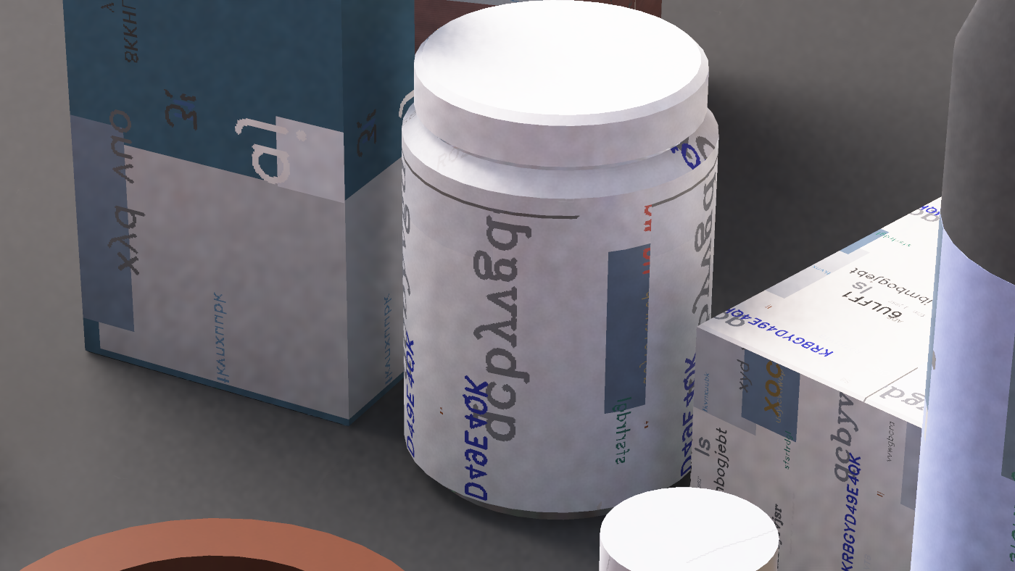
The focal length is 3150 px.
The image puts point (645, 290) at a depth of 31 inches.
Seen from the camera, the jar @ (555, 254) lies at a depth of 30 inches.
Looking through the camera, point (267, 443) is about 33 inches away.
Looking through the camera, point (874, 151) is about 40 inches away.
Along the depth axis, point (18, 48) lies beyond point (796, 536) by 12 inches.
